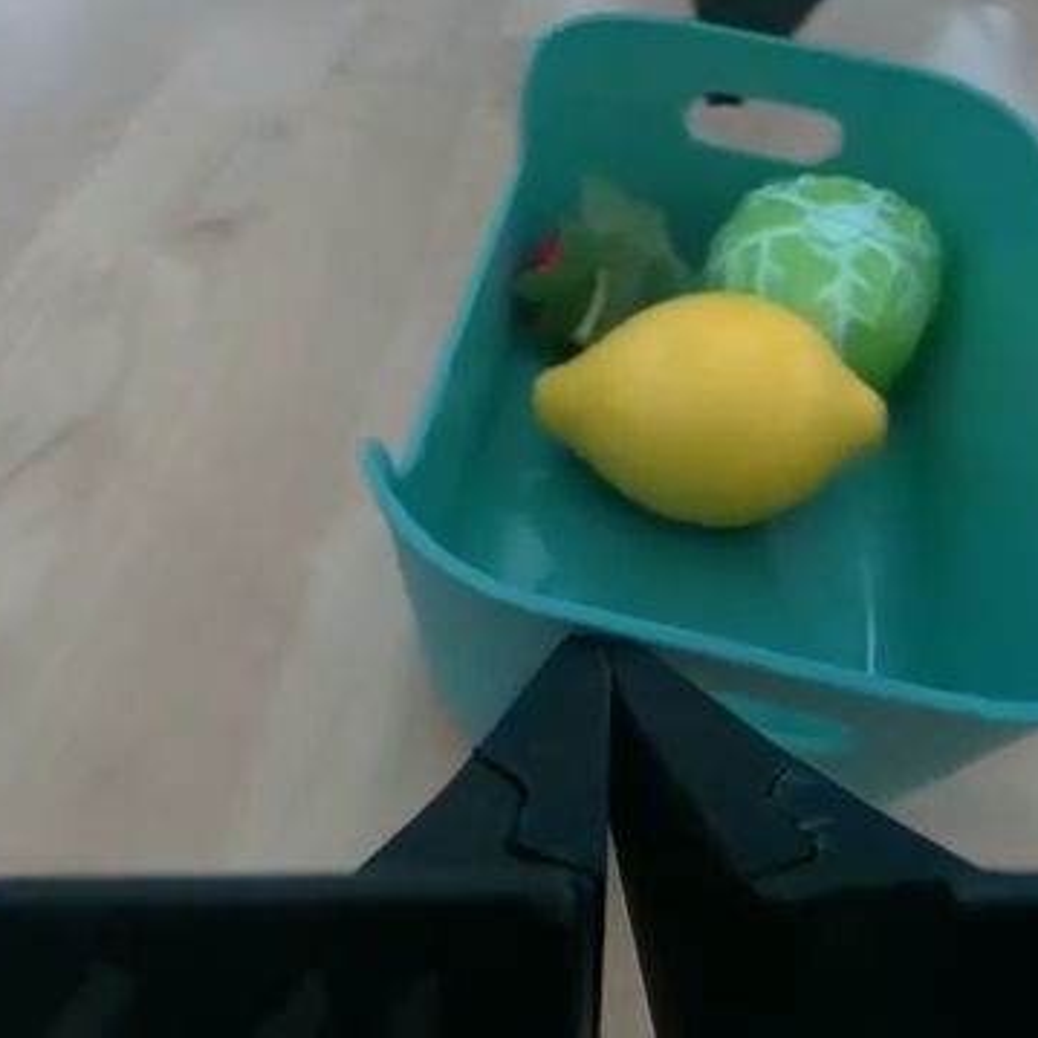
What would the coordinates of the yellow lemon be in the camera's reference frame (x right, y up, z backward), in inches?
Answer:
(1.3, 0.8, -6.6)
Output the position of the round green toy vegetable relative to the camera: x, y, z in inches, axes x right, y up, z backward.
Answer:
(2.4, 2.2, -7.4)
